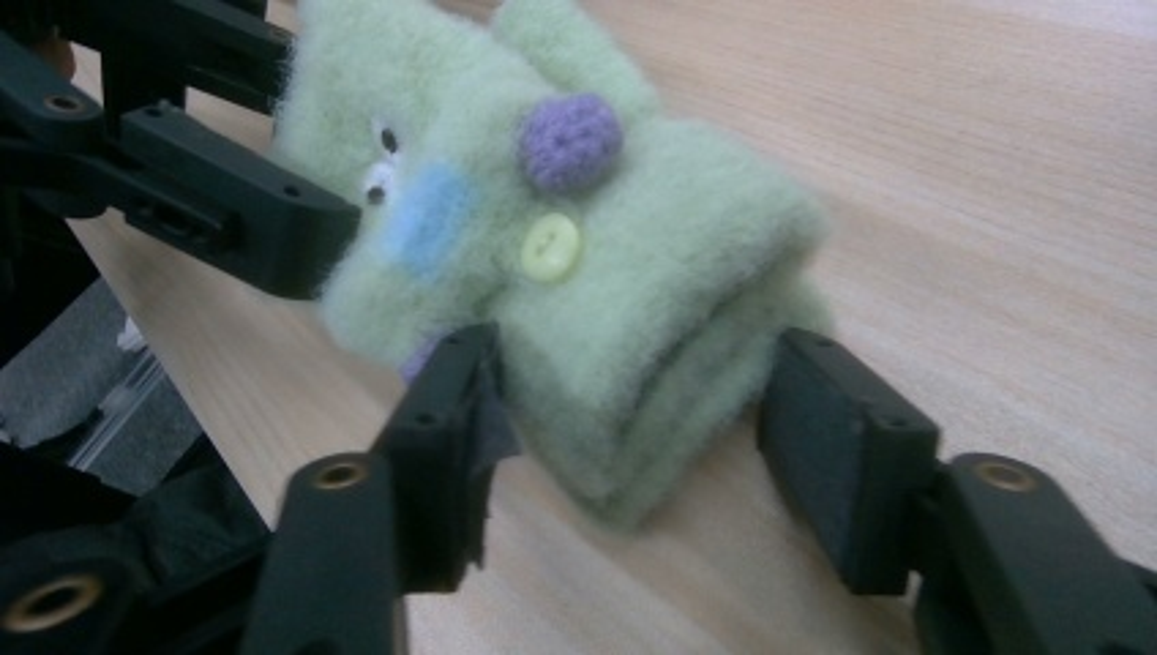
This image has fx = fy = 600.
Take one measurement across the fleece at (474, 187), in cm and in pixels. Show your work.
Actual size ≈ 9.9 cm
Opposite edges: (297, 43), (744, 406)
Size in the image = √((744 - 297)² + (406 - 43)²) = 576 px
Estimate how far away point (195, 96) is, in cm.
24.7
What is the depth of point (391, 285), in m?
0.10
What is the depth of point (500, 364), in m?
0.09
